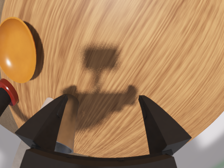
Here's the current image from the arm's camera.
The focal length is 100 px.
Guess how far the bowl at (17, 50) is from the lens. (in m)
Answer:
0.134 m, roughly.
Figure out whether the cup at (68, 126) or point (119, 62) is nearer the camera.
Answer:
It looks like the cup at (68, 126) is nearer.
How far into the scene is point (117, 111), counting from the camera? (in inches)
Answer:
9.3 in from the camera.
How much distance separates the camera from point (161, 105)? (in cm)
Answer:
It's about 23.2 cm away.
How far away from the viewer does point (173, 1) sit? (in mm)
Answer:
106 mm from the camera.
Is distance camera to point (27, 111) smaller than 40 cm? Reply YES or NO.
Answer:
YES.
